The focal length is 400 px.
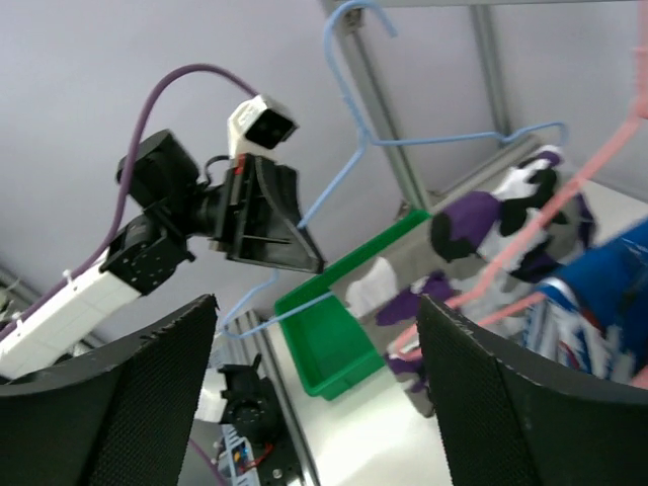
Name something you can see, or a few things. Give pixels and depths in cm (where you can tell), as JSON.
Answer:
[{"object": "trousers", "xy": [505, 229], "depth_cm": 40.5}, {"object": "hanger", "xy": [345, 172]}]

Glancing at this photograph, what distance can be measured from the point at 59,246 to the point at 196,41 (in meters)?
0.445

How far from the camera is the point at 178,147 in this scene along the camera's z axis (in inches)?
15.40

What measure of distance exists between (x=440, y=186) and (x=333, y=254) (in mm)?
293

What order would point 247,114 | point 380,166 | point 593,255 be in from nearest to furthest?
point 593,255 → point 247,114 → point 380,166

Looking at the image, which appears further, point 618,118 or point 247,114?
point 618,118

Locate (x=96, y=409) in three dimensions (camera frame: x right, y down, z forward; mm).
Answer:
(-40, 29, 69)

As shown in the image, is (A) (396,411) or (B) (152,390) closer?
(B) (152,390)

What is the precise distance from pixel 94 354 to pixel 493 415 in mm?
89

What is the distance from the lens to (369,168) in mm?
838

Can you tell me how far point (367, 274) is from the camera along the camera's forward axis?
39.8 centimetres

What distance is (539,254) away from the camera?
0.418 m

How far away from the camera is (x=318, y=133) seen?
768 millimetres

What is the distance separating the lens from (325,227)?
2.886 feet

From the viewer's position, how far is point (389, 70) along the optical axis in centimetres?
76.1

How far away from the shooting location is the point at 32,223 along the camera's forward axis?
2.257ft

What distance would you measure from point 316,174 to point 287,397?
43.4cm

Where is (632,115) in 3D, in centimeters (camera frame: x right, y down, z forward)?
(49.5, -21.0, 62.9)
